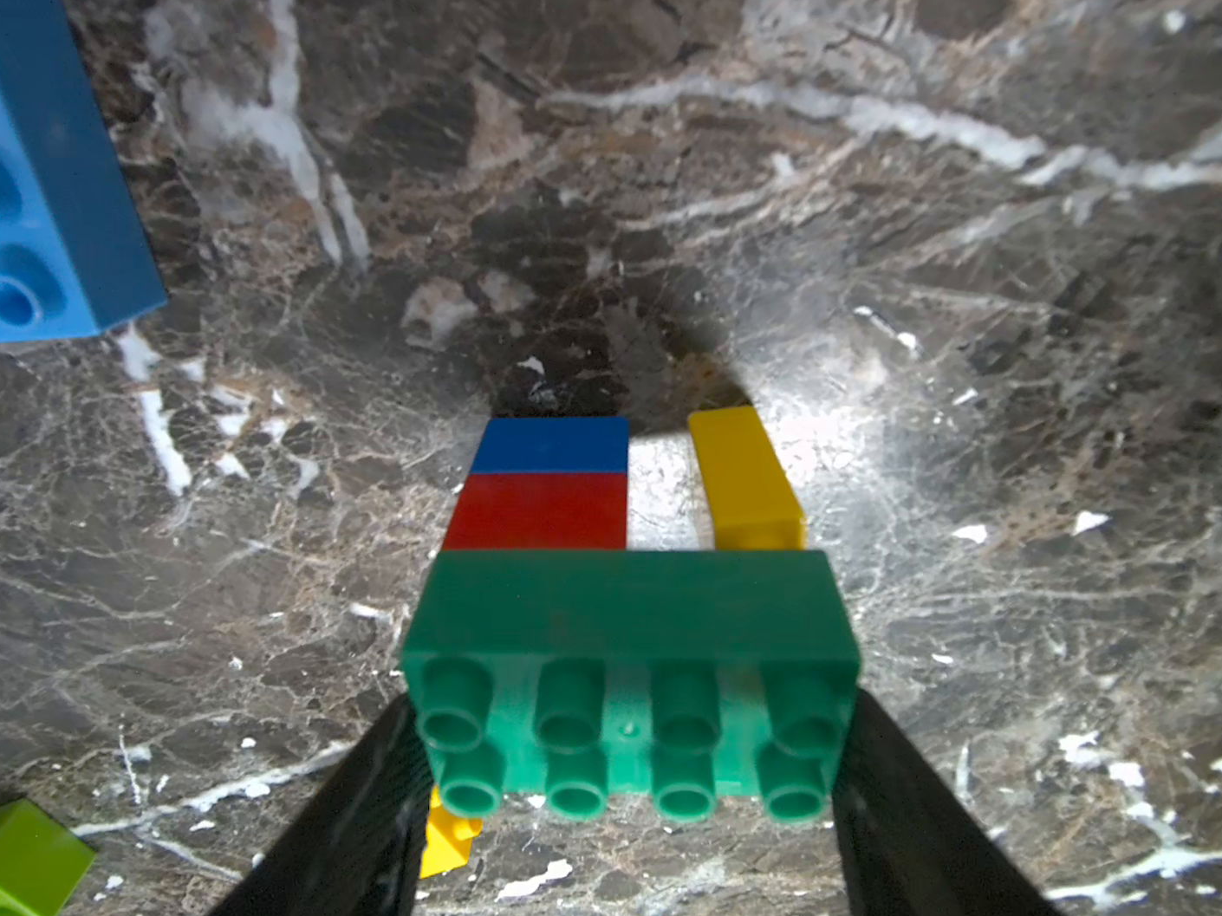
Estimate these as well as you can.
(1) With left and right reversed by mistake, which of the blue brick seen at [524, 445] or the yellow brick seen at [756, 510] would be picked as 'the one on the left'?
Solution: the yellow brick
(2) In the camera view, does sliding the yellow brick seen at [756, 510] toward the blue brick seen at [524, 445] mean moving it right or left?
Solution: left
